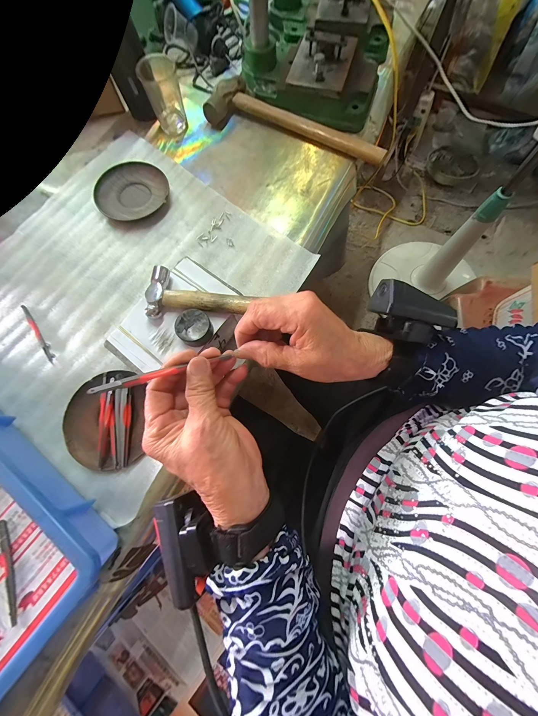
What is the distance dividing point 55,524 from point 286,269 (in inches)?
15.13

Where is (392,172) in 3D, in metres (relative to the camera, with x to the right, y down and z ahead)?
(0.535, -0.806, 1.125)

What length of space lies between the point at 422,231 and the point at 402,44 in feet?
2.146

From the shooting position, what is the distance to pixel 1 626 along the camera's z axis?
10.42 inches

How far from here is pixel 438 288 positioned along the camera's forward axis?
0.884 m

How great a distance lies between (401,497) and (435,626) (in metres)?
0.078

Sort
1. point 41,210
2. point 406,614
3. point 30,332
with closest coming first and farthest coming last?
1. point 406,614
2. point 30,332
3. point 41,210

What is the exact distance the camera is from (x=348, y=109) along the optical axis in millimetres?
457

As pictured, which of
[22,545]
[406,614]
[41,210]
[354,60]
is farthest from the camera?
[354,60]

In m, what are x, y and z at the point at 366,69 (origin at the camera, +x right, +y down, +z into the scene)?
(0.179, -0.530, 0.476)

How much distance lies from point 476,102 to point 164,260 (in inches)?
55.71

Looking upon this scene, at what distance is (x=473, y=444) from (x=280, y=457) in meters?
0.260

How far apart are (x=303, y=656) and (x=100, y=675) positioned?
1.813ft

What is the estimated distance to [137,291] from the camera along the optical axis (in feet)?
1.237

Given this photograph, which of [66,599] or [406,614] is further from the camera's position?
[66,599]

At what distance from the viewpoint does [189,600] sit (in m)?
0.176

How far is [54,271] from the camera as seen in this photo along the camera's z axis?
1.259 ft

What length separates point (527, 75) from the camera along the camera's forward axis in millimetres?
1089

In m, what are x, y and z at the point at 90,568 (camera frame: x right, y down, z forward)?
(-0.149, 0.176, 0.217)

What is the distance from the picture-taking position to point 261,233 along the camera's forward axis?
15.82 inches

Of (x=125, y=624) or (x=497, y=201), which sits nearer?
(x=125, y=624)

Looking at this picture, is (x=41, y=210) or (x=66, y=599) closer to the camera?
(x=66, y=599)

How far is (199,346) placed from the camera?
294 mm
